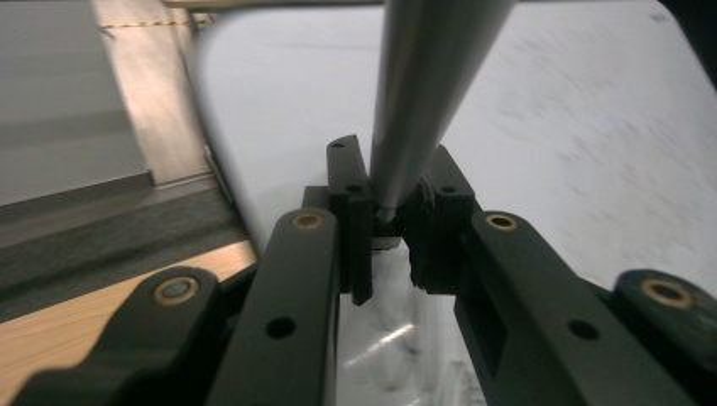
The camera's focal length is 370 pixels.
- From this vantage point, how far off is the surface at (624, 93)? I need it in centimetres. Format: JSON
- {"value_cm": 23.2}
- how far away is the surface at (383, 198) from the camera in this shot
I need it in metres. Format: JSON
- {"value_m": 0.092}
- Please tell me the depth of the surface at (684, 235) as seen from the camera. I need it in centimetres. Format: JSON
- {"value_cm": 21.5}
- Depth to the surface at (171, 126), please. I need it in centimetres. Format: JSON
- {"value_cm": 188.5}
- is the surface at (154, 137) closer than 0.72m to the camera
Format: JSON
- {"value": false}
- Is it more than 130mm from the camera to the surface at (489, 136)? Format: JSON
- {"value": true}
